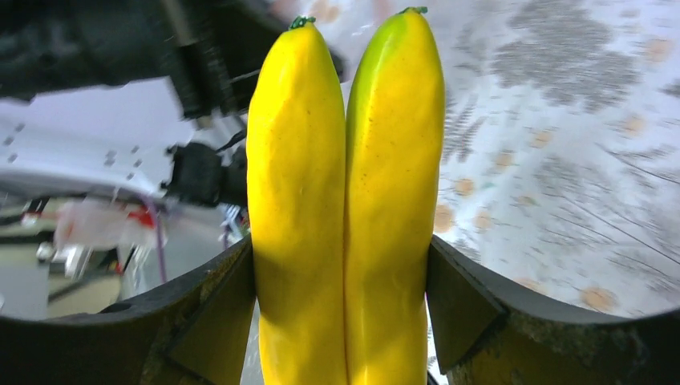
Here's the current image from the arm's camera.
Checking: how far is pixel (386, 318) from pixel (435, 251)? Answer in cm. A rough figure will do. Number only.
3
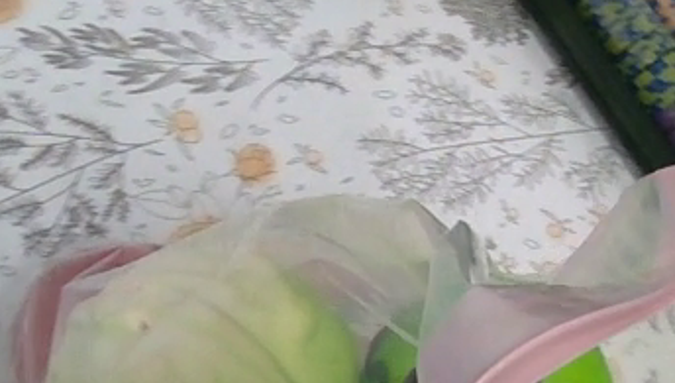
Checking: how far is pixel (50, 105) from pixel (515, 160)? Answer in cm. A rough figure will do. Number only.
24
